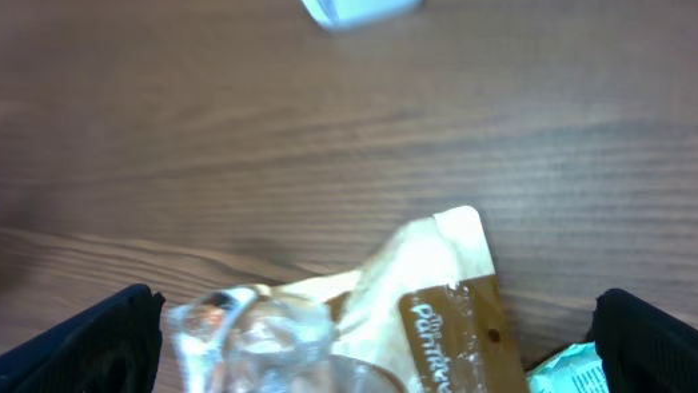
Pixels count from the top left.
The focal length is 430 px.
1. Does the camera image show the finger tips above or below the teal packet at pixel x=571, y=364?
Above
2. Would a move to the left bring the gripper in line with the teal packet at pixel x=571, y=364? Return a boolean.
False
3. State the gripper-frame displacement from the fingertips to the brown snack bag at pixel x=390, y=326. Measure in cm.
Right 0.0cm, down 13.4cm, forward 12.2cm
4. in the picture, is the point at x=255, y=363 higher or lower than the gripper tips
Lower
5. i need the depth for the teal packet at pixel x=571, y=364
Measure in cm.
Roughly 24.3cm
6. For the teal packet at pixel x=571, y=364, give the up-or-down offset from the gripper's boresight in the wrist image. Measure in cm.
Down 13.9cm
